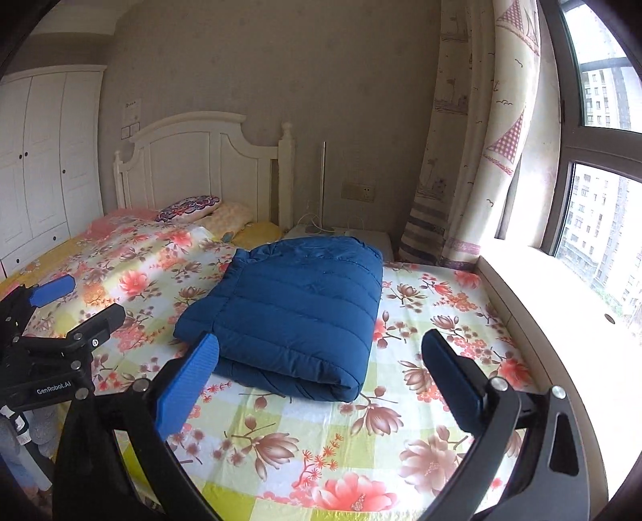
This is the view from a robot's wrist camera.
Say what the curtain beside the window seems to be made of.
It seems to be made of printed fabric.
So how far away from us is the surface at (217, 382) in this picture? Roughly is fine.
about 29 cm
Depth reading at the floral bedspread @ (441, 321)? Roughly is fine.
about 43 cm
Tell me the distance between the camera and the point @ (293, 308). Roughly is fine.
about 30 cm
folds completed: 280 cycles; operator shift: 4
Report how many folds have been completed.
280 cycles
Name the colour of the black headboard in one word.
White
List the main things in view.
bed, folded quilt, pillows, wardrobe, curtain, window
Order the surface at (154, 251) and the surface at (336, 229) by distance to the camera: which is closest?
the surface at (154, 251)
